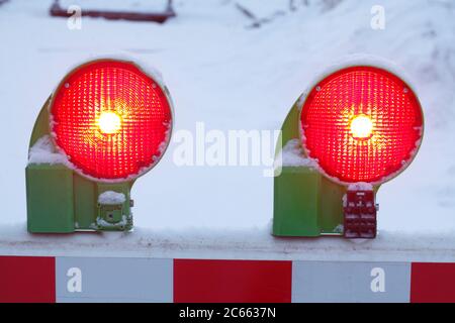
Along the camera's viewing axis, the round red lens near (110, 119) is 1.55m out.
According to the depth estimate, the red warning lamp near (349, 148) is 1.57m from the camera.
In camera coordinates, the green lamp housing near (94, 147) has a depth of 1.57m.
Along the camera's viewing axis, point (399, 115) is 1.55m out.
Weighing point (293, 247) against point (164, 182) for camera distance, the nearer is point (293, 247).
